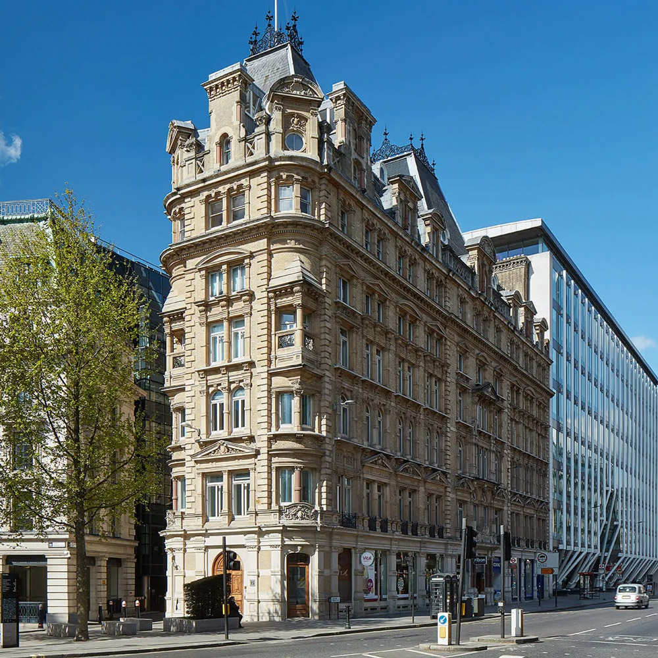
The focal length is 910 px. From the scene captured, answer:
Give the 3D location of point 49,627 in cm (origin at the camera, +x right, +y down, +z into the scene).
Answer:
(-1077, 1148, 3494)

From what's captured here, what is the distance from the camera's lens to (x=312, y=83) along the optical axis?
4694cm

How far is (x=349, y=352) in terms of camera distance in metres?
48.3

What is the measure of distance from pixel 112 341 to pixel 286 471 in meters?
12.0

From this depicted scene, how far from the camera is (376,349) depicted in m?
51.5

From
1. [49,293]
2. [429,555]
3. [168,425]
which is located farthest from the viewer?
[168,425]

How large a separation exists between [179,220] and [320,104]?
10174 millimetres

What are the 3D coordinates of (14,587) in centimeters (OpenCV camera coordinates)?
(-1087, 894, 3136)

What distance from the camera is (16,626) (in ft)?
99.9

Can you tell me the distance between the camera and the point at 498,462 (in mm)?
71438

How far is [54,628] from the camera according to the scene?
114 ft

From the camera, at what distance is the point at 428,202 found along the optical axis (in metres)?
65.4

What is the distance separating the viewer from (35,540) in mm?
48500

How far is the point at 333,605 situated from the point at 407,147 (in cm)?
3760

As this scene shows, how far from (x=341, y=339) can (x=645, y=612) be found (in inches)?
1051

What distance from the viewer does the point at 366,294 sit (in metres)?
50.7

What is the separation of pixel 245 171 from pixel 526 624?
2580 centimetres

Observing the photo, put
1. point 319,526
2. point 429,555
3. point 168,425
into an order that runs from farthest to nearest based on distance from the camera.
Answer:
point 168,425 > point 429,555 > point 319,526

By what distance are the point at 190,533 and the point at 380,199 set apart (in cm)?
2368

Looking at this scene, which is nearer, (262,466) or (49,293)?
(49,293)

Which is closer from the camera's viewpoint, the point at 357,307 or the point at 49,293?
the point at 49,293

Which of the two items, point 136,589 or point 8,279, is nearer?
point 8,279

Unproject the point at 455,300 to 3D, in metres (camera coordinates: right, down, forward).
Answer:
(8.86, -2.00, 63.53)
